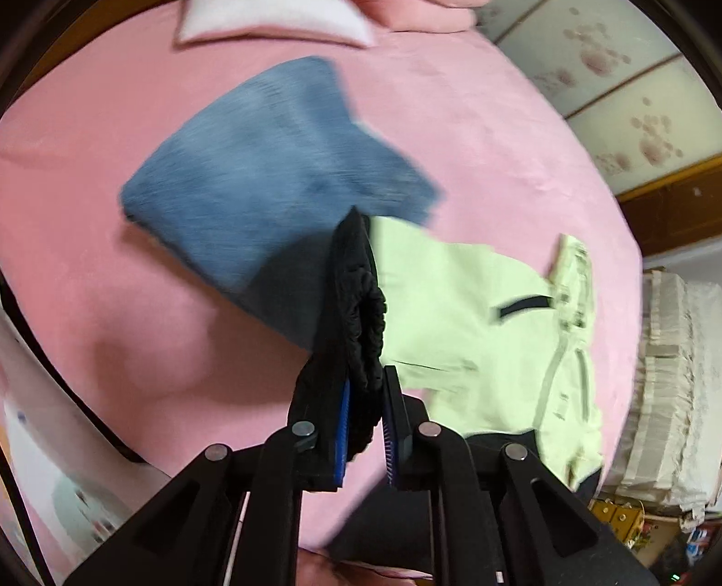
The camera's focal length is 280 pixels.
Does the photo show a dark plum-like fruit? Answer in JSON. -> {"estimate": false}
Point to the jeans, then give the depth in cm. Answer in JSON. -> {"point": [270, 177], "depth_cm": 24.6}
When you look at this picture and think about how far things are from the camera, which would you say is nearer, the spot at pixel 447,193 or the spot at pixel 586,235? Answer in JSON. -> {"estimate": "spot at pixel 447,193"}
